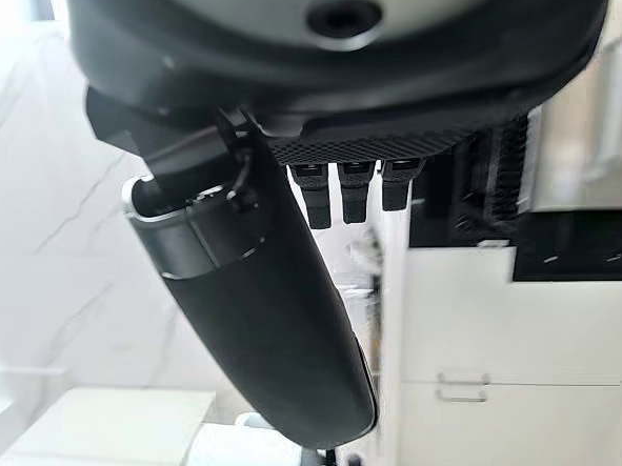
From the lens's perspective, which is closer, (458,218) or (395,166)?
(395,166)

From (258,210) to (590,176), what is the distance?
561mm

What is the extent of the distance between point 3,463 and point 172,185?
180.8cm

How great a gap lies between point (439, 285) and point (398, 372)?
27.7cm

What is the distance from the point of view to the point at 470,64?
0.150 feet

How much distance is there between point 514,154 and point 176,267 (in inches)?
20.35

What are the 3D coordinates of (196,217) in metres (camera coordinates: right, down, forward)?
(-0.023, -0.003, 0.063)

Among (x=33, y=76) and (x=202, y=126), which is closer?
(x=202, y=126)

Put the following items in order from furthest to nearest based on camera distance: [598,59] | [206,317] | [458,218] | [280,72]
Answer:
[458,218], [598,59], [206,317], [280,72]

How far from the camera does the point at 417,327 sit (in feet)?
2.688

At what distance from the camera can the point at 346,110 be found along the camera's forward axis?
0.178ft

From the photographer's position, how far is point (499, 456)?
89.8 centimetres

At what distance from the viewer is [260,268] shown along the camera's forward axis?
6.8cm

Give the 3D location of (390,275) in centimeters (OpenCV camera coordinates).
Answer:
(20.0, 10.5, 78.5)

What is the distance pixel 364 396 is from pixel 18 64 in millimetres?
1644

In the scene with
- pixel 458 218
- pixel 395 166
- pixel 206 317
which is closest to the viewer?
pixel 206 317

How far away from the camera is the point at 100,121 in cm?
5.8

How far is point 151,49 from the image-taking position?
46 millimetres

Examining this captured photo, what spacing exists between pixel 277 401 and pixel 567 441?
4.002 ft

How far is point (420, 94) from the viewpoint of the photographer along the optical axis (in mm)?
50

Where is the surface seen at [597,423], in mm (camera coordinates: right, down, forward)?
(806, 536, 846)

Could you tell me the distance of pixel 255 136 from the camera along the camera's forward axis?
64 millimetres

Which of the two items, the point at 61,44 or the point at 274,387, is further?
the point at 61,44
